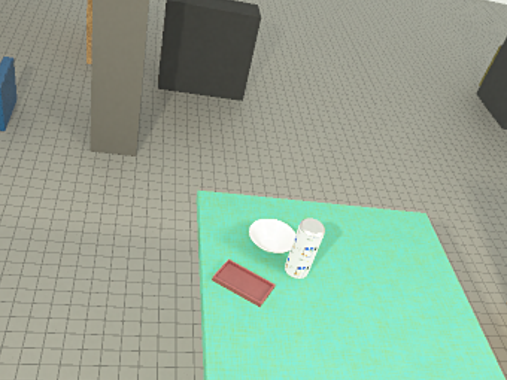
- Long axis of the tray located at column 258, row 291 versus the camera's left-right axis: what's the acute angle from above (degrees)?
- 29 deg
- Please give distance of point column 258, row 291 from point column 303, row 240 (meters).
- 0.14 m
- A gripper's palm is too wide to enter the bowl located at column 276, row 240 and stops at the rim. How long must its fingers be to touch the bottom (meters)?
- 0.03 m
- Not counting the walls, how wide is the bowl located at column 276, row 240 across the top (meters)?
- 0.10 m
